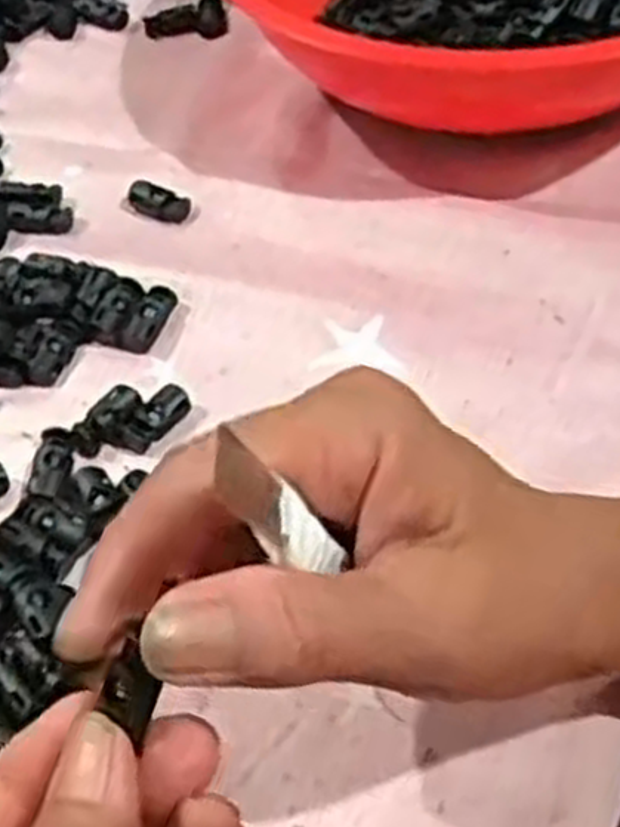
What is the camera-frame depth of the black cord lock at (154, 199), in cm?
49.9
